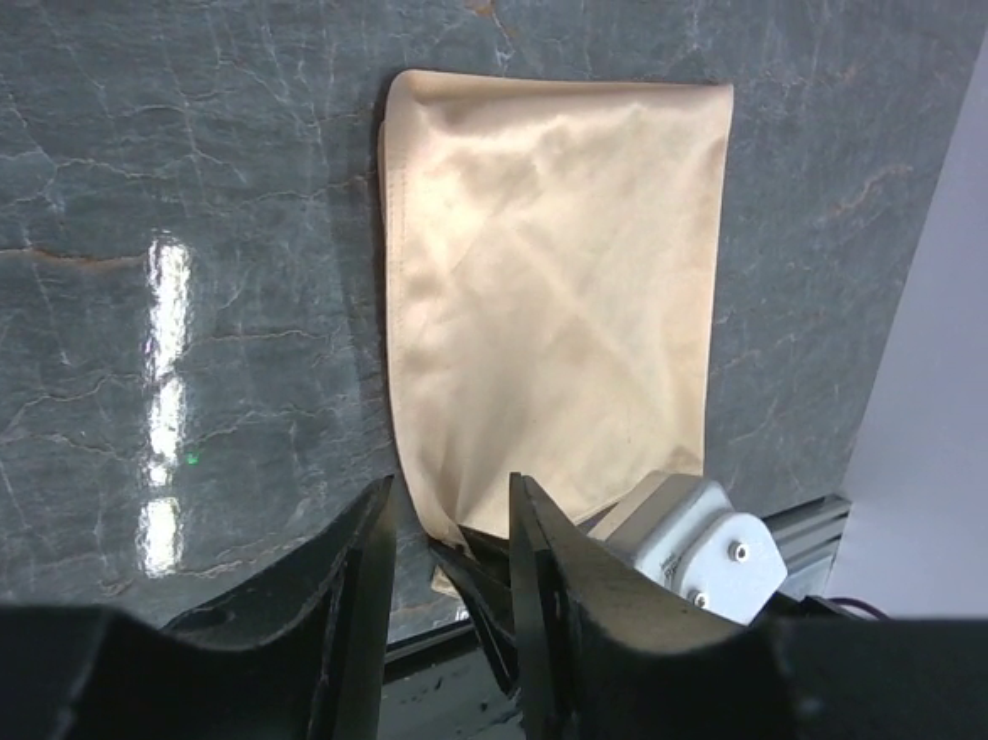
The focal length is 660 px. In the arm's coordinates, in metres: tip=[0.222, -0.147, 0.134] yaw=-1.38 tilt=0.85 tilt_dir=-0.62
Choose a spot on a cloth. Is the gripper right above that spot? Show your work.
Cloth: at (552, 206)
Going straight down, the gripper lands at: (232, 371)
Error right in the image ≈ 0.161 m
Error up in the image ≈ 0.052 m
Image right, in the arm's axes = (cos(yaw), sin(yaw)) = (cos(-1.38), sin(-1.38)) = (0.190, -0.982)
Image up, in the arm's axes = (-sin(yaw), cos(yaw)) = (0.982, 0.190)
Move = error right × image right + error up × image up = 0.161 × (0.190, -0.982) + 0.052 × (0.982, 0.190) = (0.082, -0.148) m
New position = tip + move = (0.222, -0.147) + (0.082, -0.148) = (0.304, -0.295) m
Length of the move = √(0.082² + (-0.148)²) = 0.169 m
Lined up (within 0.02 m)? 0.169 ≥ 0.02, so no
